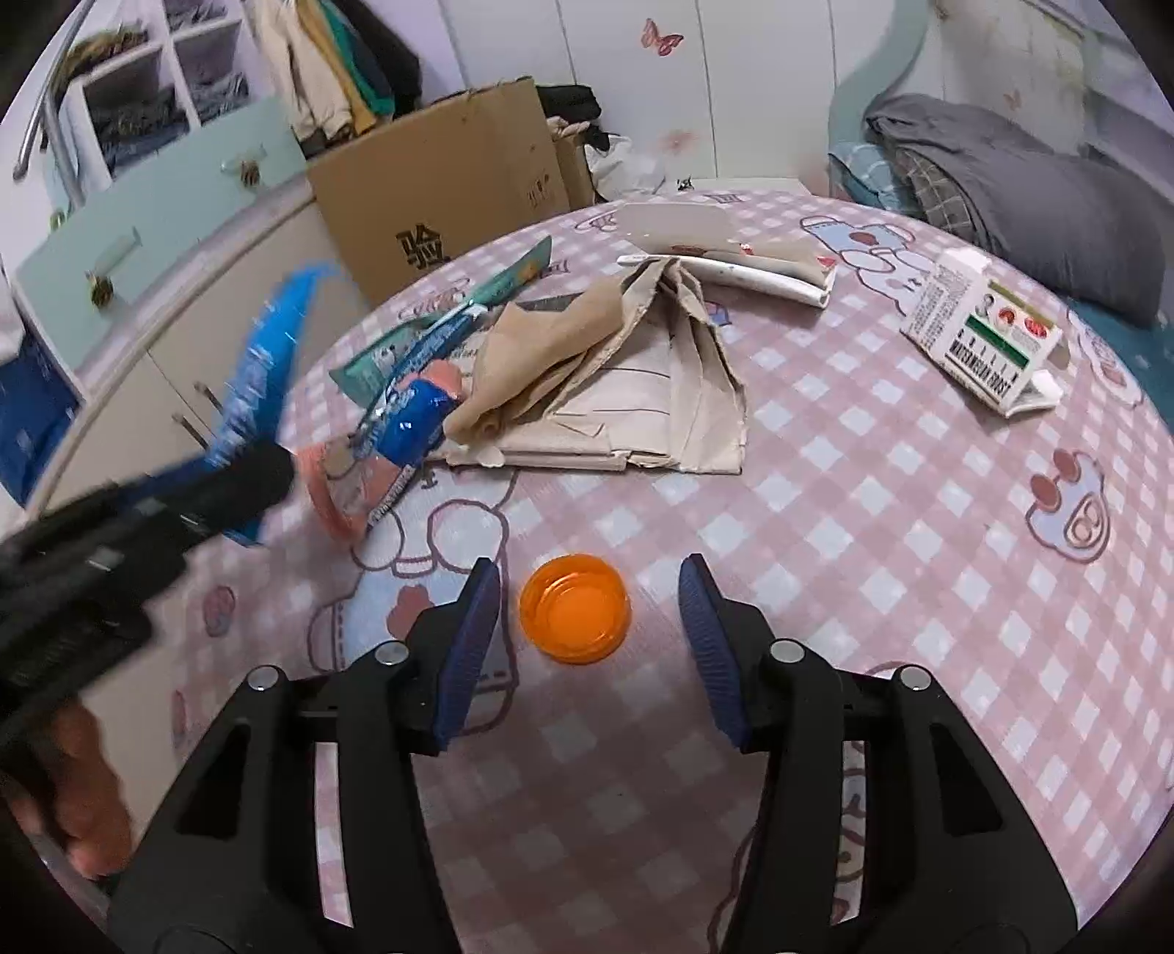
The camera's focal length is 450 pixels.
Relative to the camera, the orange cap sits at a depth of 4.8 in.
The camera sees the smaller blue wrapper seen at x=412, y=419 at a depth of 6.4 in.
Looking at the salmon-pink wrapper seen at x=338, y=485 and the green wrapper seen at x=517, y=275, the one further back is the green wrapper.
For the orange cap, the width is 1.2 in.
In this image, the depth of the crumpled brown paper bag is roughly 6.6 in.
